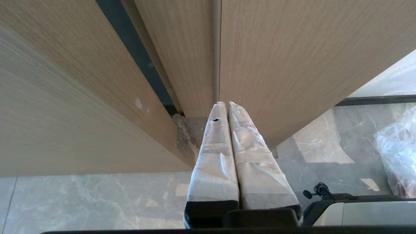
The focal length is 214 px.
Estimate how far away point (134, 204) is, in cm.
66.5
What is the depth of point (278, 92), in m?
0.276
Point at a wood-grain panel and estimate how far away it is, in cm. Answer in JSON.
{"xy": [286, 58], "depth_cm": 20.4}
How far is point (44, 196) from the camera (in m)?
0.686
